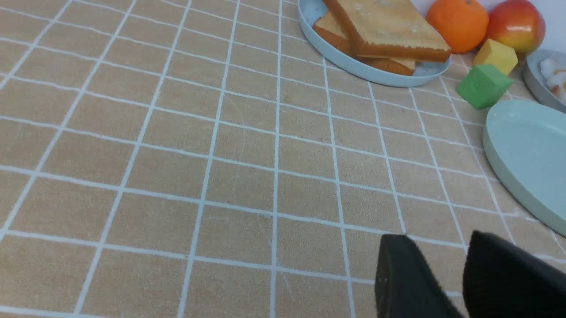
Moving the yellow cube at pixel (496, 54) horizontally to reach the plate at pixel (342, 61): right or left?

Left.

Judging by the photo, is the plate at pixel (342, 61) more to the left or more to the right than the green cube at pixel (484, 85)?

Left.

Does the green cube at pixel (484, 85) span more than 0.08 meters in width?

No.

